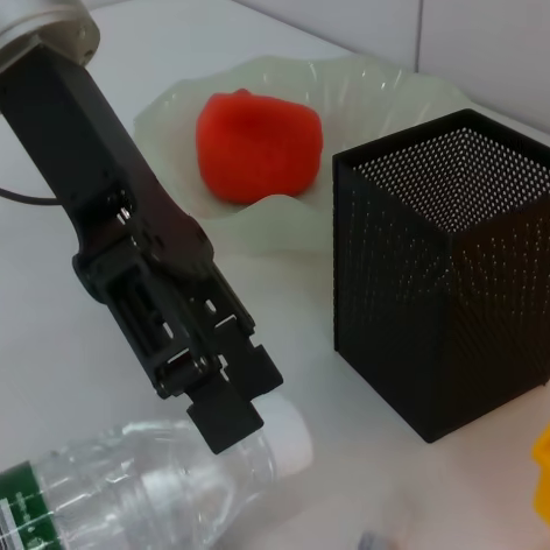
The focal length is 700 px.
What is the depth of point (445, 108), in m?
0.47
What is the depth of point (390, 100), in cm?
50.3
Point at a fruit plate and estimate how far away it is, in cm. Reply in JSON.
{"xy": [364, 98], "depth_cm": 51.6}
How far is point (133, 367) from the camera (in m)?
0.36
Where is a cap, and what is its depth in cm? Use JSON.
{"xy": [287, 434], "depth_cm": 26.3}
